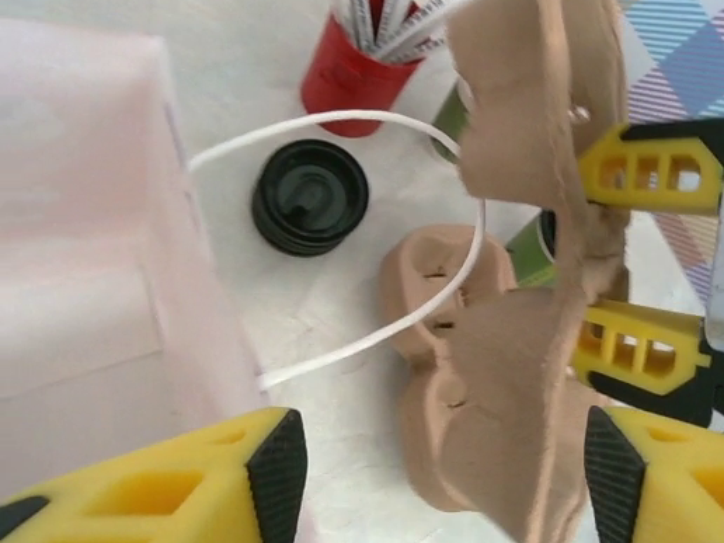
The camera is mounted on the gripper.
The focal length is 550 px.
To bring the tool in line with the cardboard cup carrier at <533, 73>, nudge it right.
To bring the jaws onto the cardboard cup carrier at <533, 73> vertically in the wrist view, the gripper should travel 44 millimeters up.
